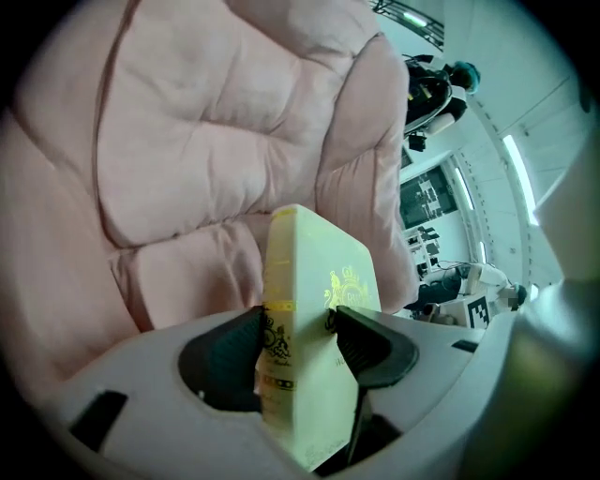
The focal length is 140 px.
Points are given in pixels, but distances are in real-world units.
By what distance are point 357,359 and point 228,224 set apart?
0.25 m

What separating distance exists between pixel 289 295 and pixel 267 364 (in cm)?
5.1

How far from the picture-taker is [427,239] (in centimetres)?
315.8

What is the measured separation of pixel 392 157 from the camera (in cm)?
26.6

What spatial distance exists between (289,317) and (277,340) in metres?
0.02

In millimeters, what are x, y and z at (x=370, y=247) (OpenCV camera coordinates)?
(150, 22, 281)

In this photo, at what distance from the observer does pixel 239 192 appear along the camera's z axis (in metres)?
0.21

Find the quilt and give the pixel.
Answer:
(178,141)

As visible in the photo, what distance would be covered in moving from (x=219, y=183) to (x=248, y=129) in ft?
0.30

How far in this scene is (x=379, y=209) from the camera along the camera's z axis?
0.27 meters

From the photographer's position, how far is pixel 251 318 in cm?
6.9

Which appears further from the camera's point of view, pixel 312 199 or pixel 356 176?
pixel 312 199

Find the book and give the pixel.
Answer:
(319, 280)

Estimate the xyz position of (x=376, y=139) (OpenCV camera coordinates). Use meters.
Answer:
(0.164, -0.213, 0.247)

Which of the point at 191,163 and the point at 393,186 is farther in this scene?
the point at 393,186

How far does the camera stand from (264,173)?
0.726 ft

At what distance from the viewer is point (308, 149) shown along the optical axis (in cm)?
24.1

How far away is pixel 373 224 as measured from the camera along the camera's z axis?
27.5cm

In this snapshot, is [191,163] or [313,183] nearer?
[191,163]
